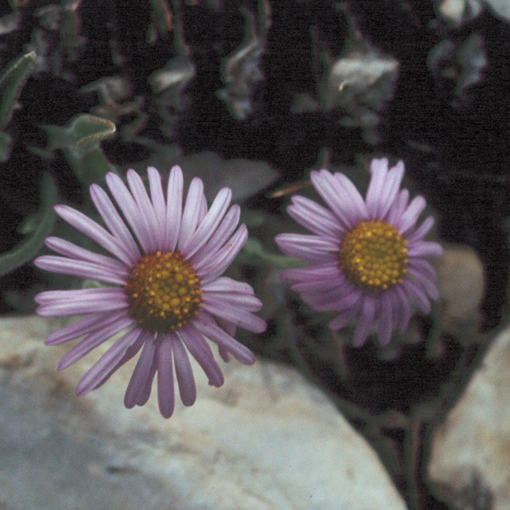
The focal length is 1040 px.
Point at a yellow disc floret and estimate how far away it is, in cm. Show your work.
Position in the image: (163, 292)
Edge pixels: (162, 332), (164, 253)
Size in the image = √((164 - 162)² + (332 - 253)²) = 79 px
Real size ≈ 1.0 cm
Distance = focal length · real size / size in the image = 1040 · 1.0 / 79 = 13.2 cm
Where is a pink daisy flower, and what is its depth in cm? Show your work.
Position in the image: (152, 286)
Edge pixels: (150, 169), (166, 417)
Size in the image = √((166 - 150)² + (417 - 169)²) = 249 px
Real size ≈ 3.3 cm
Distance = focal length · real size / size in the image = 1040 · 3.3 / 249 = 13.8 cm
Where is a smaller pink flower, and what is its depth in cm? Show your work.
Position in the image: (362, 251)
Edge pixels: (338, 173), (390, 339)
Size in the image = √((390 - 338)² + (339 - 173)²) = 174 px
Real size ≈ 2.5 cm
Distance = focal length · real size / size in the image = 1040 · 2.5 / 174 = 14.9 cm
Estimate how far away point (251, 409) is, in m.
0.164
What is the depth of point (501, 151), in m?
0.176
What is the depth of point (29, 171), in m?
0.167
